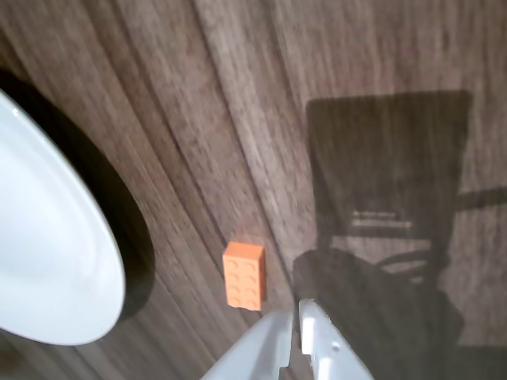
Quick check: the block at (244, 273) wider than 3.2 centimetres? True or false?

false

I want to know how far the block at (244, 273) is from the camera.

0.154 metres

